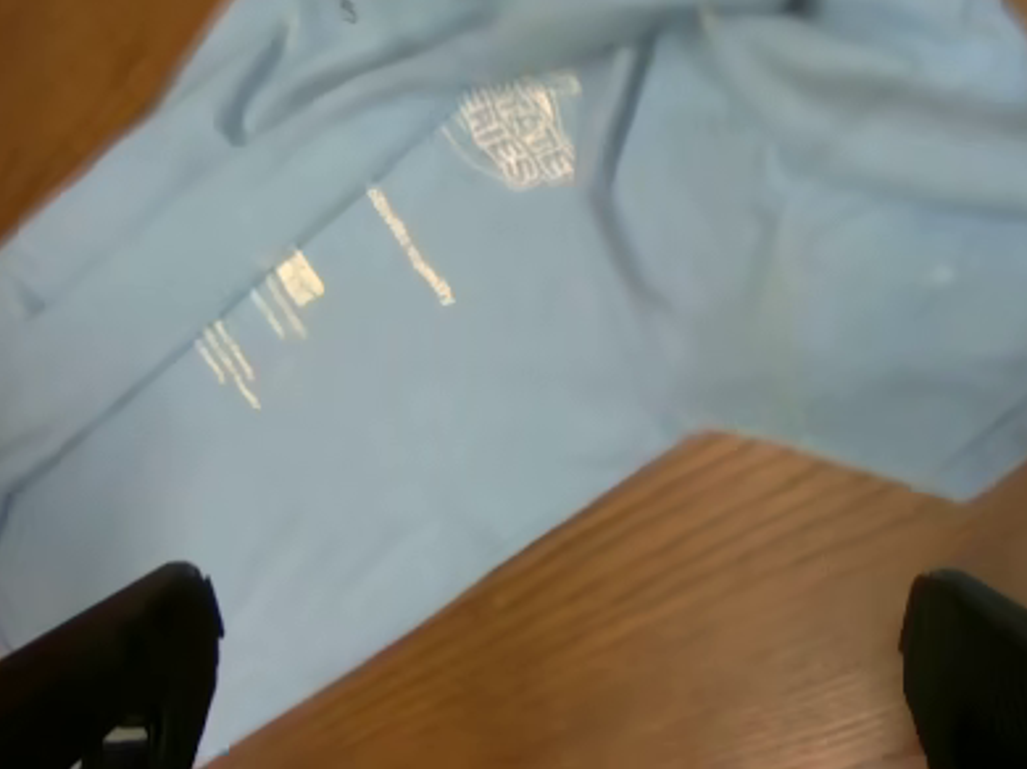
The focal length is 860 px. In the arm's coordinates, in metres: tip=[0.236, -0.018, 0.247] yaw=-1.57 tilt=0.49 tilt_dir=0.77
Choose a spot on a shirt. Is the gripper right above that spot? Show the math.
Shirt: at (593, 277)
Spot straight below the gripper: (787, 338)
Error right in the image ≈ -0.079 m
Error up in the image ≈ 0.022 m
Image right, in the arm's axes = (cos(yaw), sin(yaw)) = (cos(-1.57), sin(-1.57)) = (0.001, -1.000)
Image up, in the arm's axes = (-sin(yaw), cos(yaw)) = (1.000, 0.001)
Move = error right × image right + error up × image up = -0.079 × (0.001, -1.000) + 0.022 × (1.000, 0.001) = (0.022, 0.079) m
New position = tip + move = (0.236, -0.018) + (0.022, 0.079) = (0.258, 0.061) m
Distance to move = √(0.022² + 0.079²) = 0.082 m
Lined up (within 0.02 m)? 0.082 ≥ 0.02, so no
